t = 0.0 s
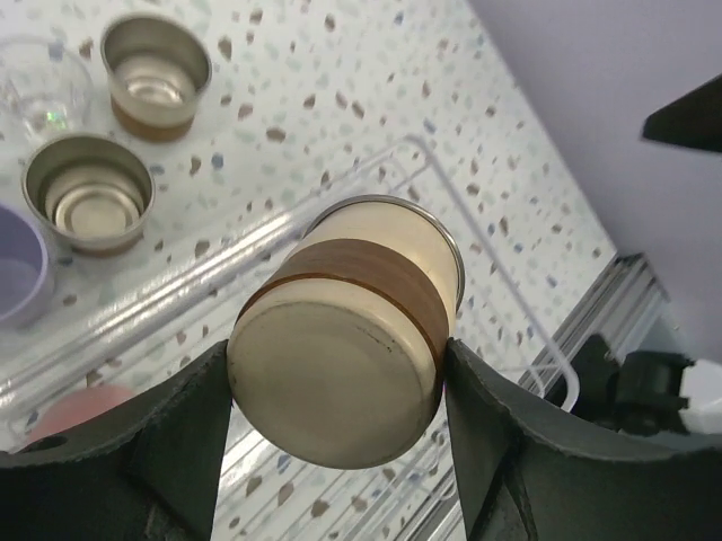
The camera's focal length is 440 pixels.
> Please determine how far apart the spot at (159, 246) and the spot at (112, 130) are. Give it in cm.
11.1 cm.
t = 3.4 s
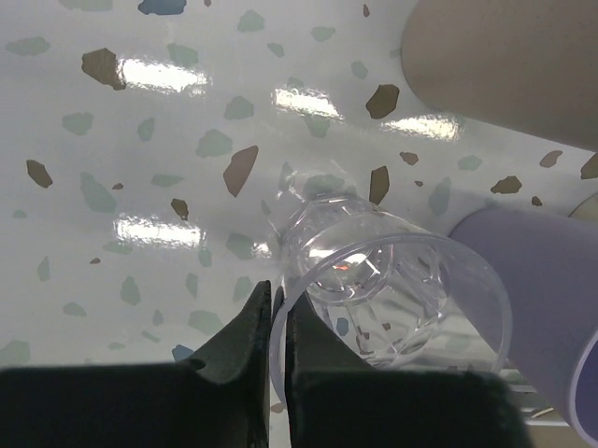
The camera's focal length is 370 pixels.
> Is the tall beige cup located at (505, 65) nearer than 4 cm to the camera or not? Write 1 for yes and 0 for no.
0
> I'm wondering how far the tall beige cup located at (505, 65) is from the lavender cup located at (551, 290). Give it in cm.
8.3 cm.
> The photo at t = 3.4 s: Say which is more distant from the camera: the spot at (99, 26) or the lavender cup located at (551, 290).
The spot at (99, 26).
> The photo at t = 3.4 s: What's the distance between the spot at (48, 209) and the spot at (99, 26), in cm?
8.8 cm.
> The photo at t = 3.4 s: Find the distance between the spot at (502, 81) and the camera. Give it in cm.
10.4 cm.
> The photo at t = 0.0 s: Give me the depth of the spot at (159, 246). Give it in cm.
38.6 cm.
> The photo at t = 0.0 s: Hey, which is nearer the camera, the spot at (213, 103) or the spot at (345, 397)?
The spot at (345, 397).
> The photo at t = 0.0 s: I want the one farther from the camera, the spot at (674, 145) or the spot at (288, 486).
The spot at (288, 486).
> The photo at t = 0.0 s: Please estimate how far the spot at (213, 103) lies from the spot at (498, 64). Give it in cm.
44.2 cm.
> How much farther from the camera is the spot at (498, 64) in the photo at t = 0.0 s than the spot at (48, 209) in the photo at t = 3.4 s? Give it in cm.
48.6 cm.
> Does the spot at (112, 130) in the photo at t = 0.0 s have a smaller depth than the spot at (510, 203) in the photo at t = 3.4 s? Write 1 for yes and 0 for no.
0
